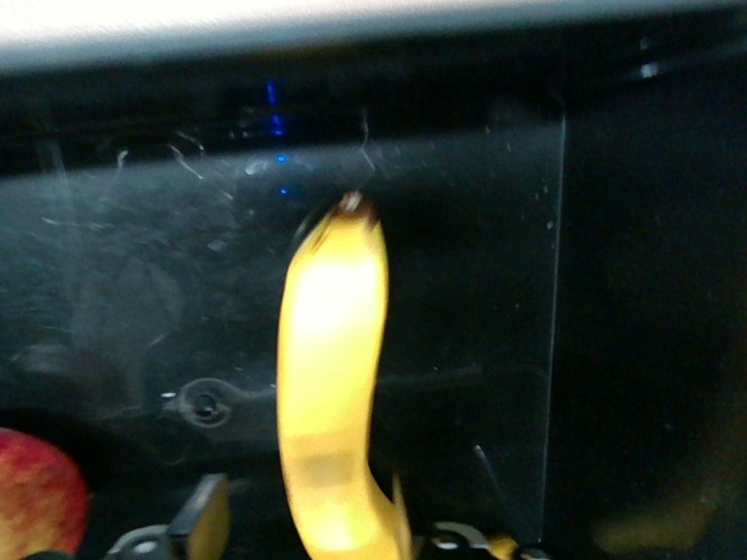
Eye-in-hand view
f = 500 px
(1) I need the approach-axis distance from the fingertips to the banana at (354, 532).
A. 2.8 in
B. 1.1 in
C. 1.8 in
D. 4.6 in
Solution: B
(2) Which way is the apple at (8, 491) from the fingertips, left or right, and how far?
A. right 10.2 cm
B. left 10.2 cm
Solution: B
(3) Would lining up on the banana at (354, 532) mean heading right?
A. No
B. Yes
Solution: B
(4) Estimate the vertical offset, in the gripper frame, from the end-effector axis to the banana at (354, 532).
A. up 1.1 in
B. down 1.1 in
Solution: B
